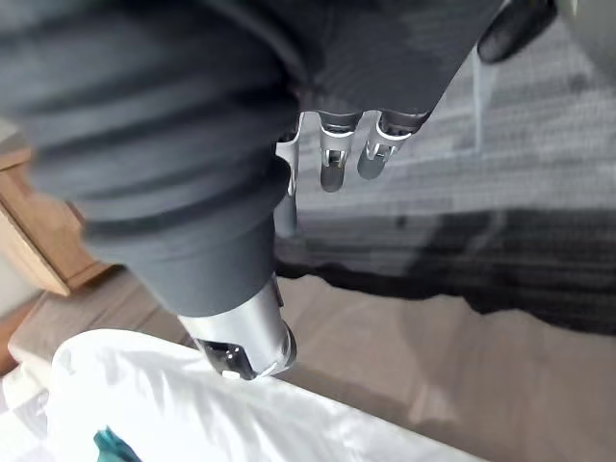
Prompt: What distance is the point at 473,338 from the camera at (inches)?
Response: Around 19.5 in.

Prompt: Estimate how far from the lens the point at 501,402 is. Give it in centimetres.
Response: Around 39.9 cm.

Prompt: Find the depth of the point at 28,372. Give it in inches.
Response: Around 39.3 in.

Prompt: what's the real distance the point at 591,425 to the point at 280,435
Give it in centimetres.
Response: Around 40.2 cm.

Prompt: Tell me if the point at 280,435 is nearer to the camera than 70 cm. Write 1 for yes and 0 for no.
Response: 1

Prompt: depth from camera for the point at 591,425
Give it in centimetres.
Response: Around 34.5 cm.

